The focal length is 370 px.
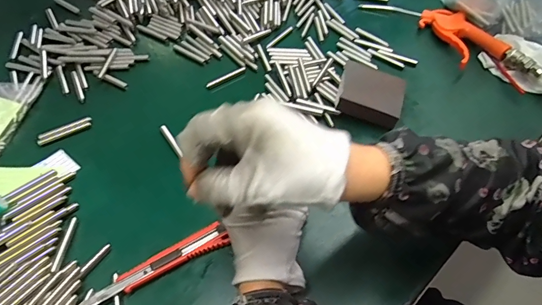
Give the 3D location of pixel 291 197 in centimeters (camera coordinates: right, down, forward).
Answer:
(1.3, 2.7, 22.3)

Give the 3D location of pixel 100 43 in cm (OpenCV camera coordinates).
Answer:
(-24.7, -16.1, 57.0)

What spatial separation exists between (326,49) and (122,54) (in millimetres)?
290

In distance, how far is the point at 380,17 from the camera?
0.57 metres

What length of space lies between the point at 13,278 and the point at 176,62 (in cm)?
31.5

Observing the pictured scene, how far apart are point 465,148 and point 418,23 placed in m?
0.36

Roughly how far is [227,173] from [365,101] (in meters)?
0.25

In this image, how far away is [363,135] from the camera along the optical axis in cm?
44.6

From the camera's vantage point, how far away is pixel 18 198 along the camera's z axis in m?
0.42

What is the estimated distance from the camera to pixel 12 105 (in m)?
0.49

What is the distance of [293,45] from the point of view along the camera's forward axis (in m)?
0.55

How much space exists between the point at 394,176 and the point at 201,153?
0.400 ft

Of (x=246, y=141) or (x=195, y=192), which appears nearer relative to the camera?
(x=246, y=141)

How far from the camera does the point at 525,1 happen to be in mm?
514

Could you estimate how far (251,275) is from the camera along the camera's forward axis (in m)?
0.31

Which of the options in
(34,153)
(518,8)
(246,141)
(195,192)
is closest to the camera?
(246,141)

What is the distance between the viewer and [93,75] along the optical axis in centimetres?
53.3

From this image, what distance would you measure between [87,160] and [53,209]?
0.07 metres

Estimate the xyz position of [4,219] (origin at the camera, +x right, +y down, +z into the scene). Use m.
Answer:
(-0.270, 0.069, 0.412)

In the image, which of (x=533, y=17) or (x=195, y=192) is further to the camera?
(x=533, y=17)

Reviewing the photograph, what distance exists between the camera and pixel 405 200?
0.773 ft

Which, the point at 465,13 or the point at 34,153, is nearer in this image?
the point at 34,153

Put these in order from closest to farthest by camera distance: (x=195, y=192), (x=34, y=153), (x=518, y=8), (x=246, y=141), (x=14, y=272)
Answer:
(x=246, y=141)
(x=195, y=192)
(x=14, y=272)
(x=34, y=153)
(x=518, y=8)
